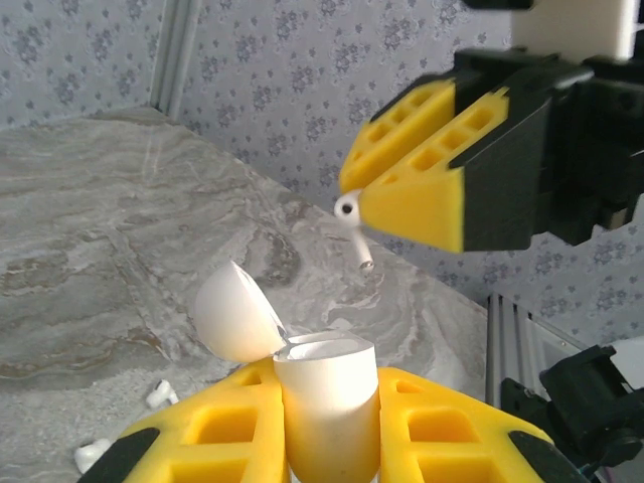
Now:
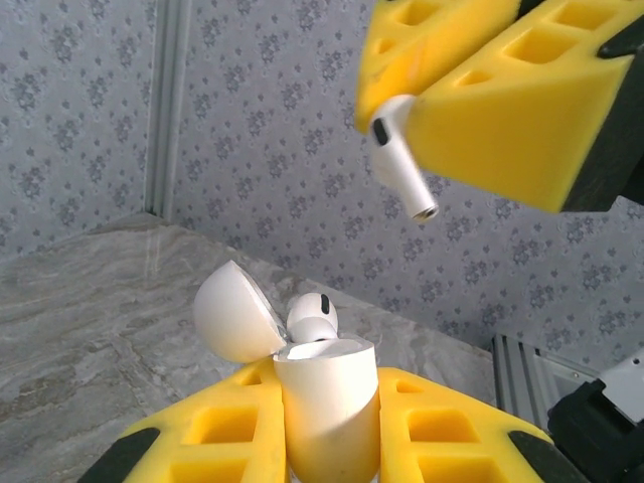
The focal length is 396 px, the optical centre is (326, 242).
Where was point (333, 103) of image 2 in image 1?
[376, 16]
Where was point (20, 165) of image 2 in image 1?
[16, 20]
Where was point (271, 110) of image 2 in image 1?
[305, 12]
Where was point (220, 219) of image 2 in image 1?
[230, 129]
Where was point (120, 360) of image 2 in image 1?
[115, 254]
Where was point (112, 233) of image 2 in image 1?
[113, 122]
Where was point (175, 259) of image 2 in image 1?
[180, 161]
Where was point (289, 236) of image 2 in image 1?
[301, 159]
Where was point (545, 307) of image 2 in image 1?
[549, 274]
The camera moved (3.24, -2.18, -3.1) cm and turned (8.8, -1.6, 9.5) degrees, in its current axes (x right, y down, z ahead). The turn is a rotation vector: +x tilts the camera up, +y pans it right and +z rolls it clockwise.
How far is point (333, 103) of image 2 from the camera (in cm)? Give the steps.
In image 1: (376, 16)
Lens distortion: small
Without the rotation = (376, 16) rotated by (-8.8, 1.6, -9.5) degrees = (353, 84)
Shift in x = 353 − 333 = 20 px
Pixels from centre = 353 − 326 = 27 px
Depth = (focal length × move right − pixels from centre × move ahead) ÷ shift = (396 × 3.24 − 27 × (-3.1)) ÷ 20 = (1283.04 − (-83.7)) ÷ 20 = 1366.74 ÷ 20 = 68.3 cm
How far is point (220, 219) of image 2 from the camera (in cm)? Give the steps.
In image 1: (230, 129)
Lens distortion: small
Without the rotation = (230, 129) rotated by (-8.8, 1.6, -9.5) degrees = (232, 208)
Shift in x = 232 − 220 = 12 px
Pixels from centre = 232 − 326 = -94 px
Depth = (focal length × move right − pixels from centre × move ahead) ÷ shift = (396 × 3.24 − (-94) × (-3.1)) ÷ 12 = (1283.04 − 291.4) ÷ 12 = 991.64 ÷ 12 = 82.6 cm
